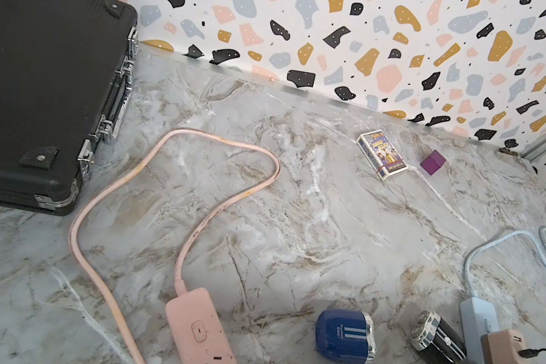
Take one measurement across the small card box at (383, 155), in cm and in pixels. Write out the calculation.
Real span ~ 8.7 cm
Edge pixels: (368, 132), (395, 174)
Span in pixels = sqrt((395 - 368)**2 + (174 - 132)**2) = 50 px
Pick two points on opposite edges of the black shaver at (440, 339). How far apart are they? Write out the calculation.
Real span ~ 5.5 cm
Edge pixels: (422, 359), (452, 327)
Span in pixels = sqrt((452 - 422)**2 + (359 - 327)**2) = 44 px
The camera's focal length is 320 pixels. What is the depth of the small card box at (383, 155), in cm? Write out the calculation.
Distance = focal length * real span / span in pixels = 320 * 8.7 / 50 = 55.7 cm
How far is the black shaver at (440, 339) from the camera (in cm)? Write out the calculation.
Distance = focal length * real span / span in pixels = 320 * 5.5 / 44 = 40.0 cm
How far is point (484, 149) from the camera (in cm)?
77.0
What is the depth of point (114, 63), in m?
0.394
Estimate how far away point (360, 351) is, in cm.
36.2
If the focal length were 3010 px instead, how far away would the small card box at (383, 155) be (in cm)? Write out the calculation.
Distance = focal length * real span / span in pixels = 3010 * 8.7 / 50 = 523.7 cm
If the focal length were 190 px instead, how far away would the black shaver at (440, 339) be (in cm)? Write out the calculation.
Distance = focal length * real span / span in pixels = 190 * 5.5 / 44 = 23.8 cm
